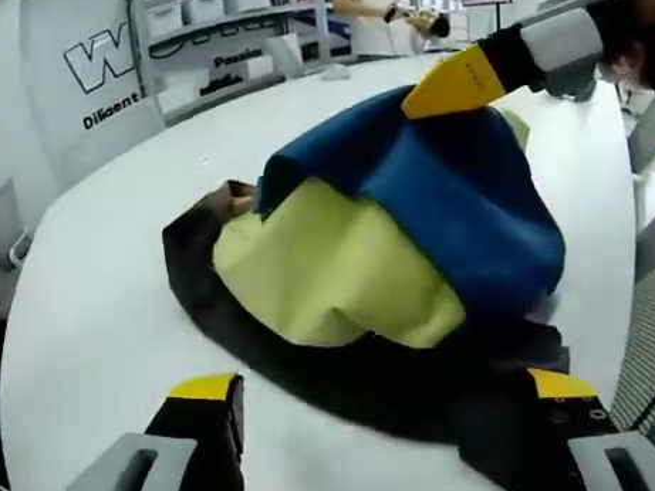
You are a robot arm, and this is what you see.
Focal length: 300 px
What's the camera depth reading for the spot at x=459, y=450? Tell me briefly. The spot at x=459, y=450 is at a depth of 109 mm.
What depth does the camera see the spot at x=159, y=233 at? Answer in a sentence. The camera is separated from the spot at x=159, y=233 by 325 mm.
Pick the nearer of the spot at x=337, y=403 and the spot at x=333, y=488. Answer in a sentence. Between the spot at x=333, y=488 and the spot at x=337, y=403, the nearer to the camera turns out to be the spot at x=333, y=488.
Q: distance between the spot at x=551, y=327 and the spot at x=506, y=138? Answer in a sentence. distance from the spot at x=551, y=327 to the spot at x=506, y=138 is roughly 112 mm
